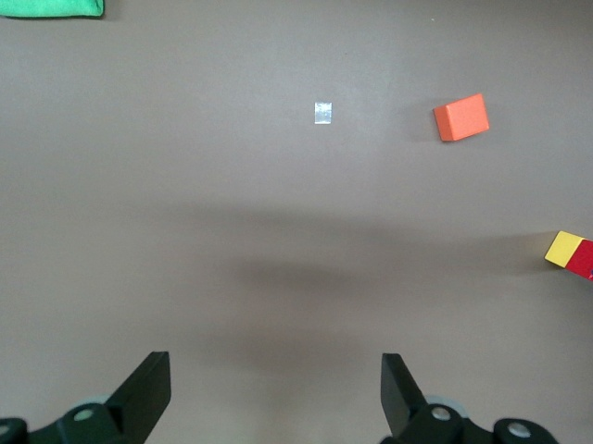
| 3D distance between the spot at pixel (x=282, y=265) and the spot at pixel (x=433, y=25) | 414 mm. |
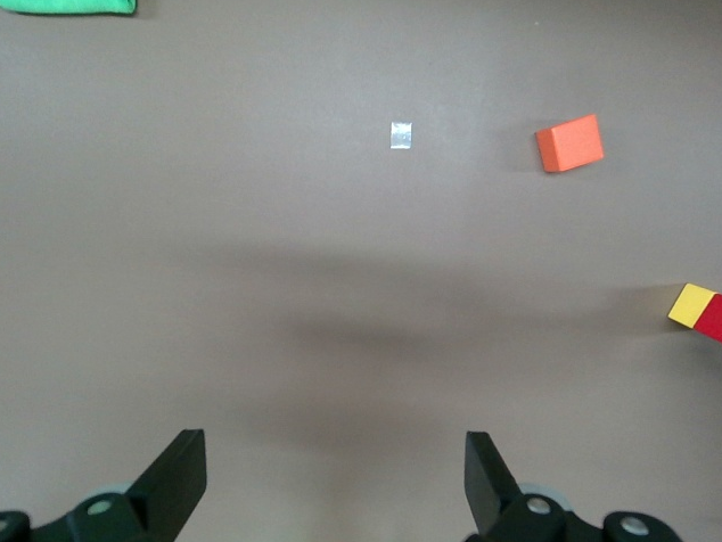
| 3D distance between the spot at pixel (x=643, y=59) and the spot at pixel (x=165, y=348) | 698 mm. |
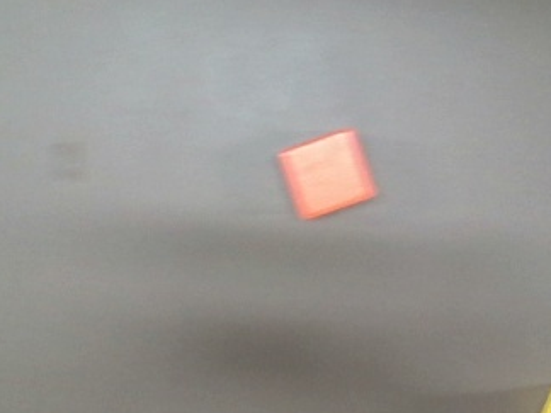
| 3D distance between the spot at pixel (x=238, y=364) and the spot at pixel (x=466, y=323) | 179 mm. |
